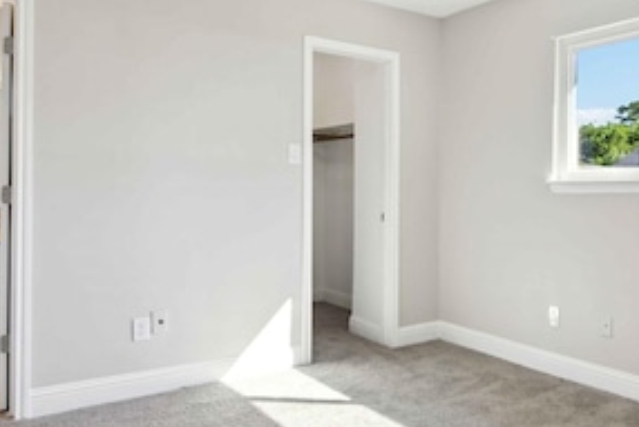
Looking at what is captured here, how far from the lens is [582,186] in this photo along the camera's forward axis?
3490 mm

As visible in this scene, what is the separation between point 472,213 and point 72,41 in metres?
2.67

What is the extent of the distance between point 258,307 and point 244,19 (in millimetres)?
1778

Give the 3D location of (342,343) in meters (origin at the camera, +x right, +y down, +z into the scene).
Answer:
(0.21, 0.95, 4.72)

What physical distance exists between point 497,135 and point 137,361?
8.56 ft

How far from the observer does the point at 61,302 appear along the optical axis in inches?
140

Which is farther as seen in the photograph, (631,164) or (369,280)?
(369,280)

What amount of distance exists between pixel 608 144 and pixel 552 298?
101cm

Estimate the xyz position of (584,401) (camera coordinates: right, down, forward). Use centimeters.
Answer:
(145, 102, 325)

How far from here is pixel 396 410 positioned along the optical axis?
330cm

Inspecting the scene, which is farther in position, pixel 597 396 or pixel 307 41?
pixel 307 41

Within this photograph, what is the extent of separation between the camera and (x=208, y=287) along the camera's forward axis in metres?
3.93

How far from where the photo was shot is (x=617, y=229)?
10.8 feet

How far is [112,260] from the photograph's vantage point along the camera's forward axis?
3659mm

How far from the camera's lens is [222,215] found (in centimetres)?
395

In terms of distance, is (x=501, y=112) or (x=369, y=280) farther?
(x=369, y=280)

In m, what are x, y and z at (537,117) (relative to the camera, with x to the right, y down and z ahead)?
(1.41, -0.62, 3.86)

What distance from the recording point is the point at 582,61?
364 centimetres

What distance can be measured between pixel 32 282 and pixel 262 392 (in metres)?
1.30

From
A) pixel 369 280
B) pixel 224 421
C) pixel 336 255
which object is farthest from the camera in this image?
pixel 336 255

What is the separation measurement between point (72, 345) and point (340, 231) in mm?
3122

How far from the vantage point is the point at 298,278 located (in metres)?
4.19

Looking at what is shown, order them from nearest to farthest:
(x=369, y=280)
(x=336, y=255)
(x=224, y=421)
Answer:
(x=224, y=421), (x=369, y=280), (x=336, y=255)
